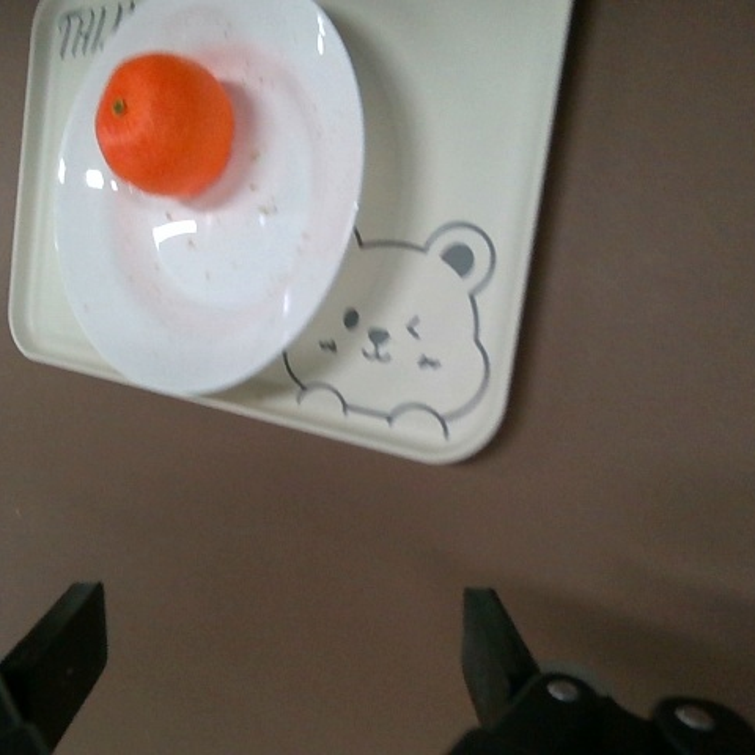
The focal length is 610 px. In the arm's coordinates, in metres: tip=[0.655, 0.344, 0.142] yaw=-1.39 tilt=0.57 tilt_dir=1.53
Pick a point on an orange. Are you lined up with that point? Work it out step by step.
Orange: at (162, 117)
Going straight down, the gripper lands at: (469, 504)
Gap right in the image ≈ -0.135 m
Gap up in the image ≈ 0.195 m
Image right, in the arm's axes = (cos(yaw), sin(yaw)) = (cos(-1.39), sin(-1.39)) = (0.180, -0.984)
Image up, in the arm's axes = (-sin(yaw), cos(yaw)) = (0.984, 0.180)
Move = gap right * image right + gap up * image up = -0.135 * (0.180, -0.984) + 0.195 * (0.984, 0.180) = (0.168, 0.168) m
Goal = tip + move = (0.655, 0.344) + (0.168, 0.168) = (0.823, 0.512) m
Length of the move = sqrt(0.168^2 + 0.168^2) = 0.238 m
Lined up (within 0.02 m)? 0.238 >= 0.02, so no
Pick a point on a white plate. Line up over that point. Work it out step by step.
White plate: at (191, 291)
Going straight down, the gripper lands at: (469, 504)
Gap right in the image ≈ -0.172 m
Gap up in the image ≈ 0.116 m
Image right, in the arm's axes = (cos(yaw), sin(yaw)) = (cos(-1.39), sin(-1.39)) = (0.180, -0.984)
Image up, in the arm's axes = (-sin(yaw), cos(yaw)) = (0.984, 0.180)
Move = gap right * image right + gap up * image up = -0.172 * (0.180, -0.984) + 0.116 * (0.984, 0.180) = (0.083, 0.190) m
Goal = tip + move = (0.655, 0.344) + (0.083, 0.190) = (0.738, 0.534) m
Length of the move = sqrt(0.083^2 + 0.190^2) = 0.207 m
Lined up already (within 0.02 m)? 0.207 >= 0.02, so no
